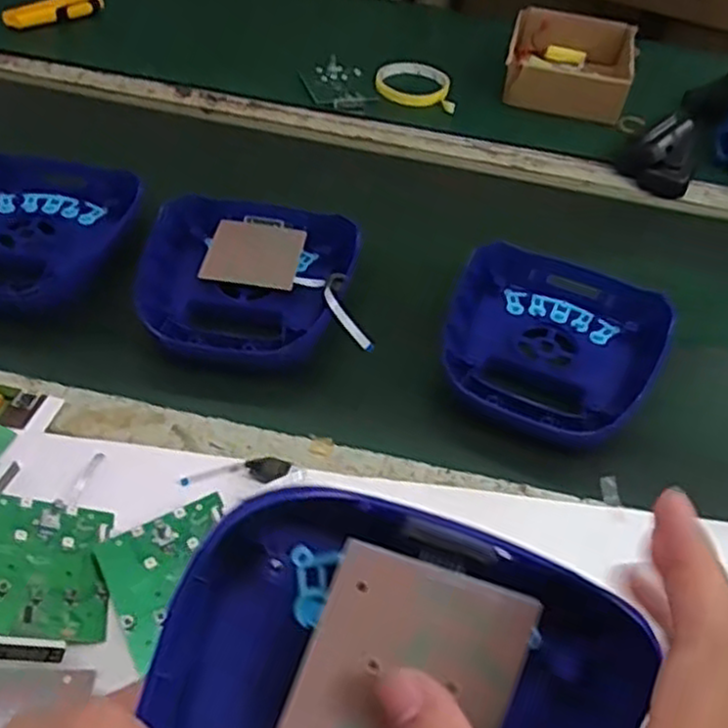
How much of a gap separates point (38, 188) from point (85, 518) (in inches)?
14.00

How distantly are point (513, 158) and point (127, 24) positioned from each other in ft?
1.737

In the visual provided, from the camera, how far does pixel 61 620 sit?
390 millimetres

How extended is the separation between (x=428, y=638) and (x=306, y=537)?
53 mm

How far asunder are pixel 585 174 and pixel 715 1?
136.9cm

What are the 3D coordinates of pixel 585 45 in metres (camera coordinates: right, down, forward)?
(0.275, -0.396, 0.929)

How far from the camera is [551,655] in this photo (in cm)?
27.5

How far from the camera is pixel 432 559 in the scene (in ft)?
0.846

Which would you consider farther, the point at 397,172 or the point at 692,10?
the point at 692,10

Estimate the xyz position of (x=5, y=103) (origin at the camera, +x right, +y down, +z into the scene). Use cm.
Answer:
(-40.5, -29.5, 84.5)

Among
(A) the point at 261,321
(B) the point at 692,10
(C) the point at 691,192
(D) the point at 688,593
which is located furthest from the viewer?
(B) the point at 692,10

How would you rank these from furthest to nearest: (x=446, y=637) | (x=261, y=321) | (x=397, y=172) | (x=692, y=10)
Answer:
(x=692, y=10)
(x=397, y=172)
(x=261, y=321)
(x=446, y=637)

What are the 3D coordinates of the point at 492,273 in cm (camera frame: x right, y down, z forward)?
(10.7, -7.5, 62.2)

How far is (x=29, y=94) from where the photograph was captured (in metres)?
0.844

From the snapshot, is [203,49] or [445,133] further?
[203,49]

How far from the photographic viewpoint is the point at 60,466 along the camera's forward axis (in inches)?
18.50

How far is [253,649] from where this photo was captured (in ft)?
0.842

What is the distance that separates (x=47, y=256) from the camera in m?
0.602

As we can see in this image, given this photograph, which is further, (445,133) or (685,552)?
(445,133)

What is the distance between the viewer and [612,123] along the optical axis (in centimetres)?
84.3

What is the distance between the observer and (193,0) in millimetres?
939

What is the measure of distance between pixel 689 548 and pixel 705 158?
2.352 ft

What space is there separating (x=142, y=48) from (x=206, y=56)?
0.083 m
